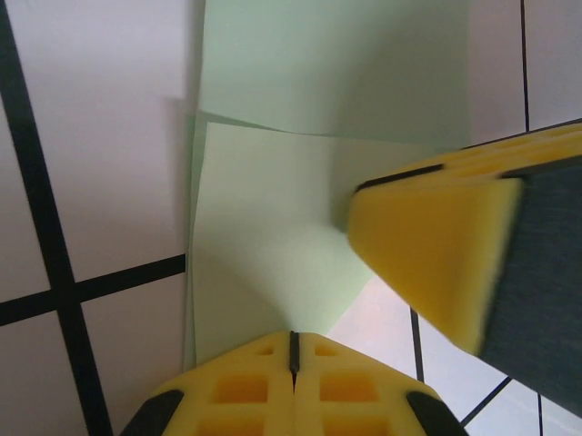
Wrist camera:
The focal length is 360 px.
Pixel [199, 113] sits 80 millimetres from the camera.
The camera is separated from pixel [269, 112] by 91 millimetres.
Pixel [15, 359] is at a depth of 63 millimetres.
The distance from the camera to pixel [70, 276] is 67 millimetres.
Pixel [346, 170] lies at roughly 106 millimetres from the camera.
Measured in 3D, the distance from pixel [337, 249] to pixel [344, 81] is 49 millimetres.
Pixel [344, 81] has a depth from the camera of 105 millimetres.
A string stretched from pixel [269, 112] to pixel [346, 170] would measure 30 millimetres.
